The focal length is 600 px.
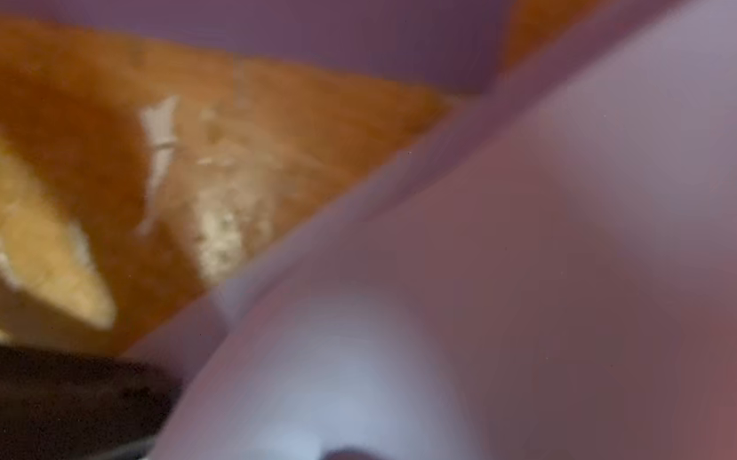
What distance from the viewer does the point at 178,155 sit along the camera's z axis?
81mm

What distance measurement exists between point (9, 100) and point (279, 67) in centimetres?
4.3

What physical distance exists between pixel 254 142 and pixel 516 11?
0.034 metres

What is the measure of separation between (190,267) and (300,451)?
0.031 metres

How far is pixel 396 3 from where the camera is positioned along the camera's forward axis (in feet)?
0.231

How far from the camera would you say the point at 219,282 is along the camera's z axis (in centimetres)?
8.8

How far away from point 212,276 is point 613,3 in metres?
0.059

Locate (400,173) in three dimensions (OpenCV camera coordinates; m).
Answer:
(0.003, -0.007, 0.078)

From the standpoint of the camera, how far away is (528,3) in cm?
6.9

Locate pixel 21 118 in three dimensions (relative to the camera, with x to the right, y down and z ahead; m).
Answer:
(-0.053, -0.016, 0.081)

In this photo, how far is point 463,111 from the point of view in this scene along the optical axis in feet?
0.244

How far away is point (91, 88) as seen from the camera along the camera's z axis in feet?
0.256

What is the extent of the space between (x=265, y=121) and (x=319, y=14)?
1.5cm

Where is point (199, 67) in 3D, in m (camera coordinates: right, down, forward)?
(-0.022, -0.020, 0.075)

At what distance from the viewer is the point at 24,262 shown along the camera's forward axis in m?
0.092

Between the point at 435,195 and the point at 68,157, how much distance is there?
0.053 m

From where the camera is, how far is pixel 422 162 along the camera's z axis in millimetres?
77

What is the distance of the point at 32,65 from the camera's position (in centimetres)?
7.7
